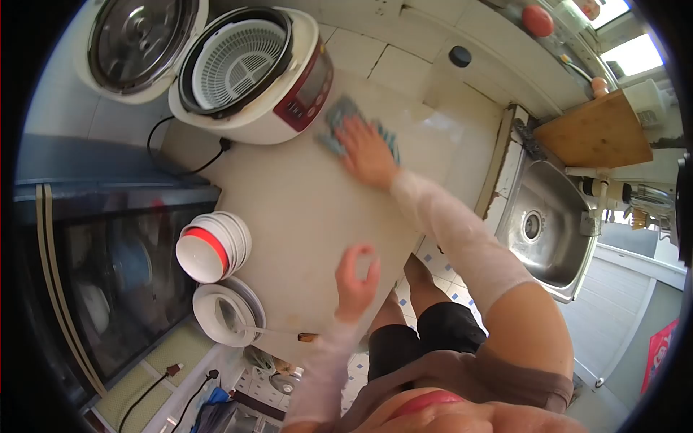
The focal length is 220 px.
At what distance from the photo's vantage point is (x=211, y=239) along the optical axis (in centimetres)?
34.1

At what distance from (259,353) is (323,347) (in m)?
0.840

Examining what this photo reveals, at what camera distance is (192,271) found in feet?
1.192

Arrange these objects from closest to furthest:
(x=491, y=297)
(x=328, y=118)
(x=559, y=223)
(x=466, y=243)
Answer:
(x=491, y=297)
(x=466, y=243)
(x=328, y=118)
(x=559, y=223)

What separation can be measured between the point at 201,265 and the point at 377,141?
442 mm

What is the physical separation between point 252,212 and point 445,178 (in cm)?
46.7

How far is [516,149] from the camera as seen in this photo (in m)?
0.428

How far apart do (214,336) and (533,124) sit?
1.050m

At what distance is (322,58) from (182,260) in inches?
19.31

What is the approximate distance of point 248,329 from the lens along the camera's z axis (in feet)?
1.531

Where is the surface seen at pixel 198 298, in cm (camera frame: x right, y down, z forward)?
(-42.1, 22.5, 45.7)

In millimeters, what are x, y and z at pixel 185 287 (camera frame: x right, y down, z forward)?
(-464, 200, 453)

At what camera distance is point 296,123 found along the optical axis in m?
0.362

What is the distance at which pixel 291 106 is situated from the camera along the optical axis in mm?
312

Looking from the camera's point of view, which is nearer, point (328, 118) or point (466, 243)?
point (466, 243)

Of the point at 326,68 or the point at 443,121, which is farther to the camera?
the point at 443,121

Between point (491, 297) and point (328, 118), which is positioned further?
point (328, 118)

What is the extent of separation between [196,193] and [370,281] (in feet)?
1.260

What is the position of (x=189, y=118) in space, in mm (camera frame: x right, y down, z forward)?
(-287, -167, 278)

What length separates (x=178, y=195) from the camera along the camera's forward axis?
0.313m

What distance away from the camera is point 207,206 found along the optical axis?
439 mm

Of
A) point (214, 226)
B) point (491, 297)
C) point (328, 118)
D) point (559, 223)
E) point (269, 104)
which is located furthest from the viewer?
point (559, 223)

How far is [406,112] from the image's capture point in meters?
0.475
